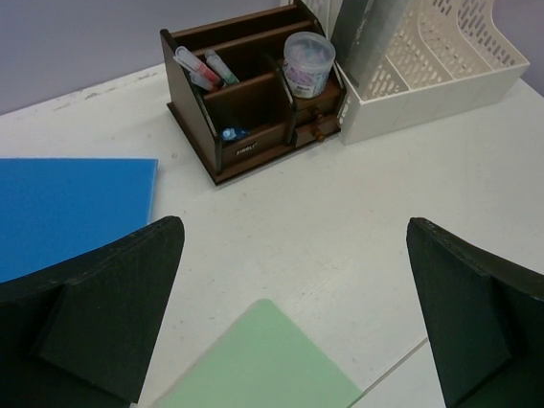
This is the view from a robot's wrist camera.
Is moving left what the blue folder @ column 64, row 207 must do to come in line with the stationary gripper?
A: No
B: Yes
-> A
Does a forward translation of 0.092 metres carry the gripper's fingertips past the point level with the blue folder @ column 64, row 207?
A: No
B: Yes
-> A
